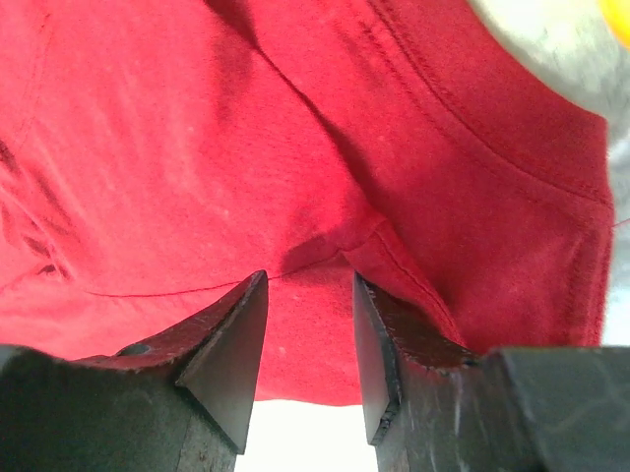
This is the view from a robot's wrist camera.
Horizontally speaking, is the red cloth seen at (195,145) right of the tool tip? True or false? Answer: false
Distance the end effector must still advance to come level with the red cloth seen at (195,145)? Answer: Close to 3.9 cm.
